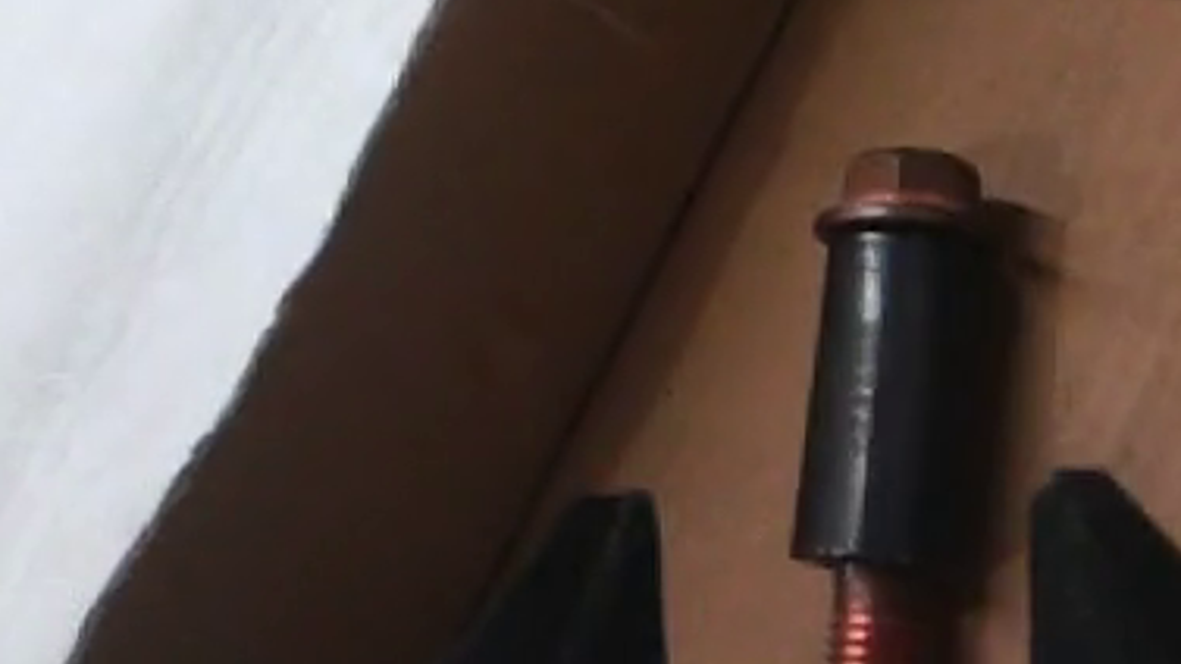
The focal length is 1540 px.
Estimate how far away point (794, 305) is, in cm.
18.8
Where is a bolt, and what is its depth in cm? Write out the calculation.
Pixel: (884, 524)
Edge pixels: (798, 521), (966, 535)
Apparent size = √((966 − 798)² + (535 − 521)²) = 169 px
Actual size ≈ 1.7 cm
Depth = focal length × actual size / apparent size = 1540 × 1.7 / 169 = 15.5 cm
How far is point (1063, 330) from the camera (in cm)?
16.9
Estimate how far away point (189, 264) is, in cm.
22.3
